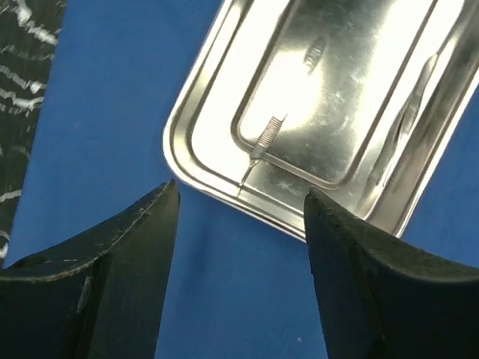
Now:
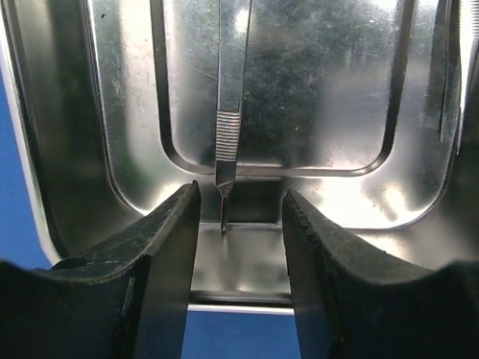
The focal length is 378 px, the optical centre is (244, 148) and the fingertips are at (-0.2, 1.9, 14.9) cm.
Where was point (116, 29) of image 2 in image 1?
[241, 54]
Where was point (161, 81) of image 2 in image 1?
[249, 90]
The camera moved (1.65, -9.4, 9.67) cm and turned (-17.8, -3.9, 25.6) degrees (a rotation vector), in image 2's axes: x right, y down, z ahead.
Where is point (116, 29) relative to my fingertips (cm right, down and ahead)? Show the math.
Same point in image 1: (241, 54)
Lens distortion: small
With the camera's turn undone = (241, 54) rotated by (17.8, 3.9, -25.6) degrees = (193, -75)
Disparity in y = -75 − 29 = -104 px
Pixels from centre = -75 − 148 = -223 px
Depth = (focal length × move down − pixels from centre × move ahead) ÷ disparity = (378 × (-9.4) − (-223) × 9.67) ÷ (-104) = (-3553.2 − (-2156.41)) ÷ (-104) = -1396.79 ÷ (-104) = 13.4 cm
Right of the camera = (x − centre x) × depth ÷ focal length = (116 − 244) × 13.4 ÷ 378 = -4.5 cm
Down from the camera = (y − centre y) × depth ÷ focal length = (29 − 148) × 13.4 ÷ 378 = -4.2 cm
Offset = (right, down, depth) − fingertips = (-4.5, -4.2, 13.4) − (-0.2, 1.9, 14.9) = (-4.3, -6.1, -1.5) cm
Is that point where the fingertips would close? no
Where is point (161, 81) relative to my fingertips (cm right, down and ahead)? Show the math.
Same point in image 1: (249, 90)
Lens distortion: small
With the camera's turn undone = (249, 90) rotated by (17.8, 3.9, -25.6) degrees = (220, -38)
Disparity in y = -38 − 81 = -119 px
Pixels from centre = -38 − 148 = -186 px
Depth = (focal length × move down − pixels from centre × move ahead) ÷ disparity = (378 × (-9.4) − (-186) × 9.67) ÷ (-119) = (-3553.2 − (-1798.62)) ÷ (-119) = -1754.58 ÷ (-119) = 14.7 cm
Right of the camera = (x − centre x) × depth ÷ focal length = (161 − 244) × 14.7 ÷ 378 = -3.2 cm
Down from the camera = (y − centre y) × depth ÷ focal length = (81 − 148) × 14.7 ÷ 378 = -2.6 cm
Offset = (right, down, depth) − fingertips = (-3.2, -2.6, 14.7) − (-0.2, 1.9, 14.9) = (-3.0, -4.5, -0.2) cm
Is that point where the fingertips would close? no
